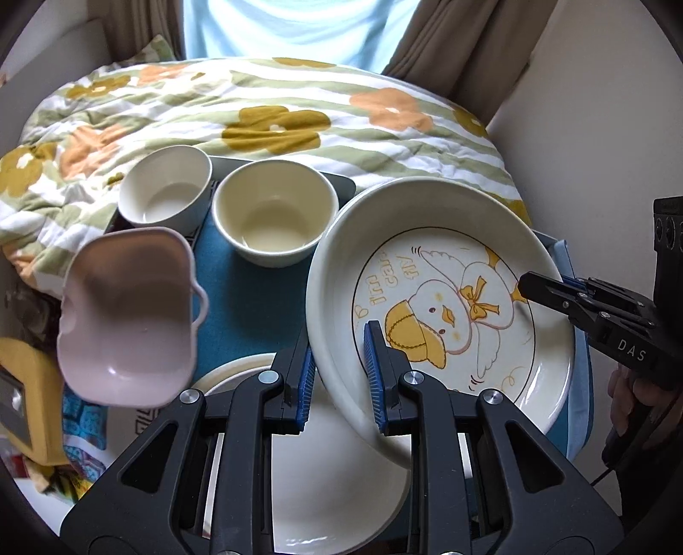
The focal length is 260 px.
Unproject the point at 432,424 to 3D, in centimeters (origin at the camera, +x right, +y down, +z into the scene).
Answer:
(2.5, 4.6, 6.1)

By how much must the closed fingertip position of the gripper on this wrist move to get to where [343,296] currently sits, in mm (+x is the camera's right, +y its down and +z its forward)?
(1, -17, 1)

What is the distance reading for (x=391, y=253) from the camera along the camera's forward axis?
15.0 cm

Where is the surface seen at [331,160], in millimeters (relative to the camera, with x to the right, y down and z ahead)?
(-25, -254, 625)

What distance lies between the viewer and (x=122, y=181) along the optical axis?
0.667 ft

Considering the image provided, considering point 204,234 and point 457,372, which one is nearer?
point 457,372

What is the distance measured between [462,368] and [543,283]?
0.260 feet

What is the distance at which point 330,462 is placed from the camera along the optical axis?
17.7 cm

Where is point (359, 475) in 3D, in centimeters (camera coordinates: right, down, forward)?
(1.6, 18.9, 17.5)

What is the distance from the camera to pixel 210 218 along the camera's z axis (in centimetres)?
27.3

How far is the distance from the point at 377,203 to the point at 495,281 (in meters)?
0.101

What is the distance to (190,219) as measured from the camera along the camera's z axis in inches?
8.90

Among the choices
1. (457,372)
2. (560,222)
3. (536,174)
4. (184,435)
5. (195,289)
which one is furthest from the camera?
(536,174)

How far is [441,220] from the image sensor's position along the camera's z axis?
0.162 metres

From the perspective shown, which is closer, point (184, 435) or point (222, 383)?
point (184, 435)

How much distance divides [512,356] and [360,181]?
54.1 centimetres

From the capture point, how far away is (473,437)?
62 millimetres

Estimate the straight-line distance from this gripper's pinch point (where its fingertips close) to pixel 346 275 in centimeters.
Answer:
2.8

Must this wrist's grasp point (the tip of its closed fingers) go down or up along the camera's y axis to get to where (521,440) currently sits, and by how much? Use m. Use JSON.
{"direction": "down", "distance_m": 0.017}

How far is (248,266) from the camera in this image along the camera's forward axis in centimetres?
25.8

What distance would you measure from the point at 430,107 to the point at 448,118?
0.266ft

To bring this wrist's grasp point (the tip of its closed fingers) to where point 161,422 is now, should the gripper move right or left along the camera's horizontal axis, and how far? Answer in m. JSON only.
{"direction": "left", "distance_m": 0.054}

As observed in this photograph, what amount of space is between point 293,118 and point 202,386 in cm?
72.2

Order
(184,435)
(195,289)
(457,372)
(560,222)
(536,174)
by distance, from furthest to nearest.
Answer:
(536,174), (560,222), (195,289), (457,372), (184,435)

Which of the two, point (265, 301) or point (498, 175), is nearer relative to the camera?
point (265, 301)

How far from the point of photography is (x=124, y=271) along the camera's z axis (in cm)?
19.0

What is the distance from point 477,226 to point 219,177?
290 mm
